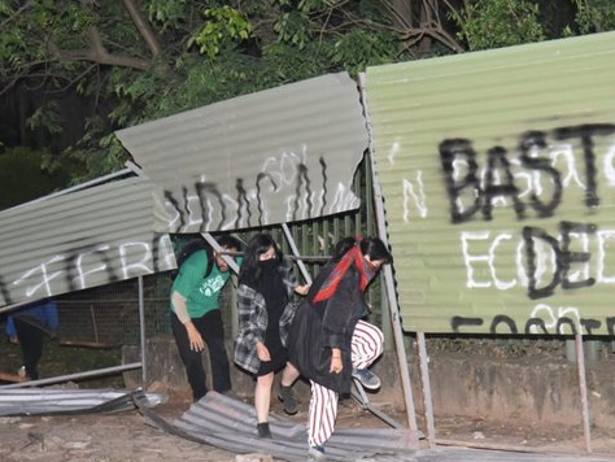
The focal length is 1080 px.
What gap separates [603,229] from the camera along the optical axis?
607 centimetres

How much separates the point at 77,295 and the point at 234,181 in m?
4.73

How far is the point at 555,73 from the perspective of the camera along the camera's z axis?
6047 mm

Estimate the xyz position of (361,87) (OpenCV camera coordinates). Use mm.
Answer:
(343, -913, 6823)

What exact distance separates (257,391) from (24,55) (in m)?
5.76

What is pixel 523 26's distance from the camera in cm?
872

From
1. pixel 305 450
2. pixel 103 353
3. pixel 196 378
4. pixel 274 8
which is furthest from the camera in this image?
pixel 103 353

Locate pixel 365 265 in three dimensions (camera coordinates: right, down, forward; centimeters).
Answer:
(37, 22, 689)

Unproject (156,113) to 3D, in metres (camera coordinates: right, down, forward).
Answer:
(-1.45, -1.13, 10.33)

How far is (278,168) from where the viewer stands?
7595 mm

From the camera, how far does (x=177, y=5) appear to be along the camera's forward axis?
10.0 meters

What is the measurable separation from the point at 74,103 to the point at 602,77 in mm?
24842

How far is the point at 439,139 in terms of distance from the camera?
21.5 feet

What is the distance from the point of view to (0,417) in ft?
30.4

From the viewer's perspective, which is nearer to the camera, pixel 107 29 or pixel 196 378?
pixel 196 378

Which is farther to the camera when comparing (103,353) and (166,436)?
(103,353)

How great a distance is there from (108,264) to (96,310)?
3.10 meters

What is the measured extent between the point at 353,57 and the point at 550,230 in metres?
3.77

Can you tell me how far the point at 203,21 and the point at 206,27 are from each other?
2186 mm

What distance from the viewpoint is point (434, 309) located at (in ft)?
22.0

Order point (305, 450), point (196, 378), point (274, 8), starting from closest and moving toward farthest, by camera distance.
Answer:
point (305, 450) < point (196, 378) < point (274, 8)

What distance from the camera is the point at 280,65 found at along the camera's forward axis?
9.99 meters
